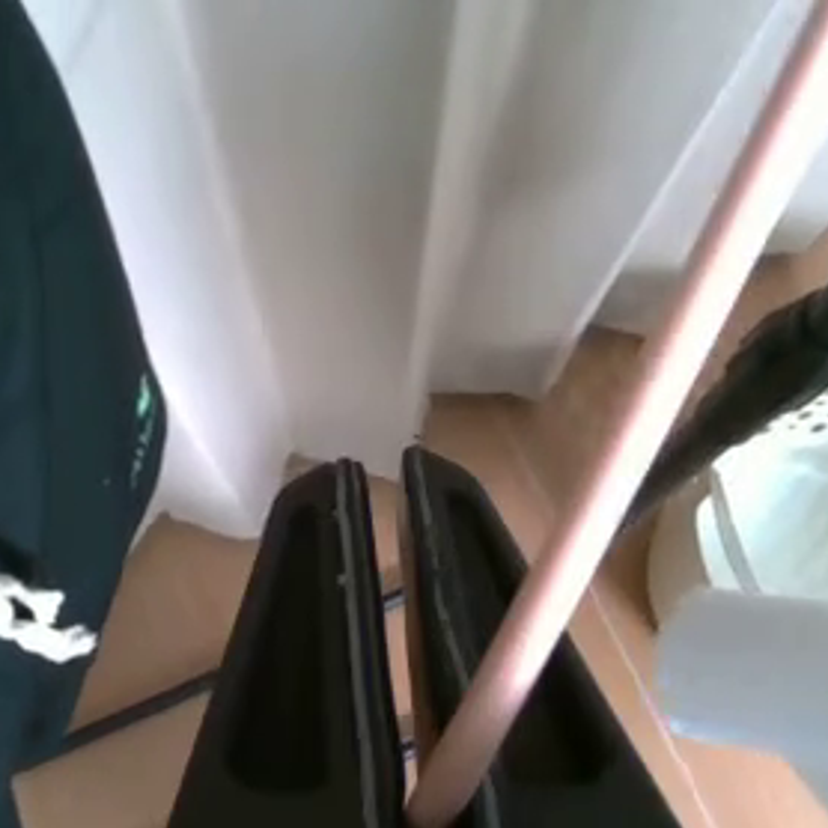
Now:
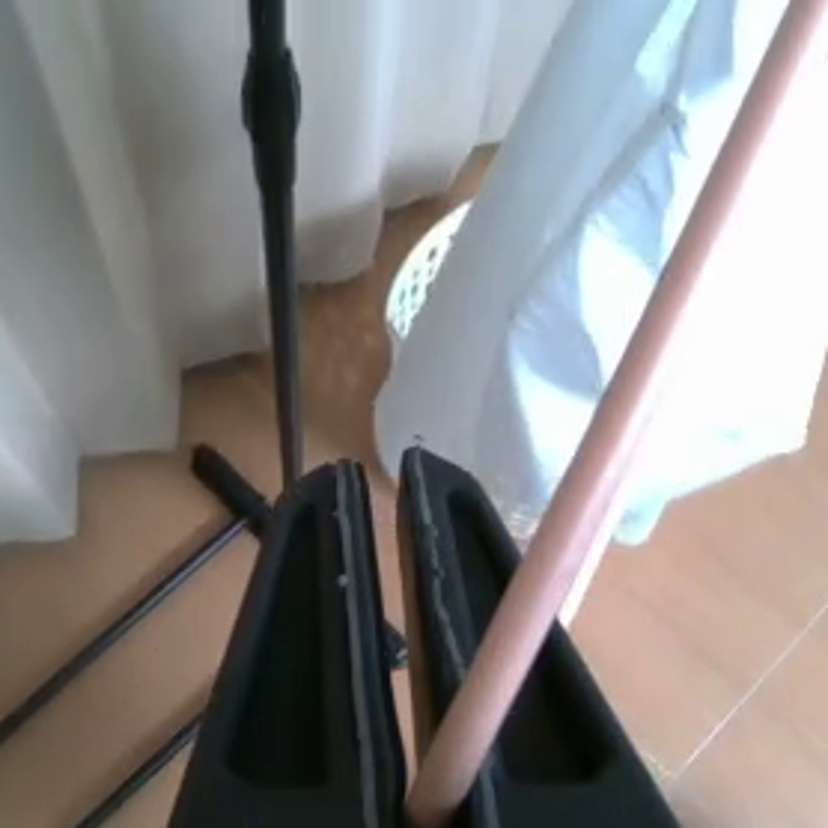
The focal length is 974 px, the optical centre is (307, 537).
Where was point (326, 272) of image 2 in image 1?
[631, 322]
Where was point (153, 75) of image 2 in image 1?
[541, 103]
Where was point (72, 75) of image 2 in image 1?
[458, 116]
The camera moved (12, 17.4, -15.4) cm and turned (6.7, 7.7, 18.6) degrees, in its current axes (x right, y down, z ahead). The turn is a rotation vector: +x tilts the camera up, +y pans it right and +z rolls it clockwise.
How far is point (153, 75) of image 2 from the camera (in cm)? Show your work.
Match in image 1: (541, 103)
Lens distortion: small
Corrected for the turn = (541, 103) rotated by (-6.7, -7.7, -18.6) degrees = (278, 209)
Disparity in y = 209 − 75 = 134 px
Pixels from centre = 209 − 537 = -328 px
Depth = (focal length × move down − pixels from centre × move ahead) / disparity = (974 × 17.4 − (-328) × (-15.4)) / 134 = (16947.6 − 5051.2) / 134 = 11896.4 / 134 = 88.8 cm
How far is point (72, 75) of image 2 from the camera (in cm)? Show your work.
Match in image 1: (458, 116)
Lens distortion: small
Corrected for the turn = (458, 116) rotated by (-6.7, -7.7, -18.6) degrees = (207, 240)
Disparity in y = 240 − 75 = 165 px
Pixels from centre = 240 − 537 = -297 px
Depth = (focal length × move down − pixels from centre × move ahead) / disparity = (974 × 17.4 − (-297) × (-15.4)) / 165 = (16947.6 − 4573.8) / 165 = 12373.8 / 165 = 75.0 cm
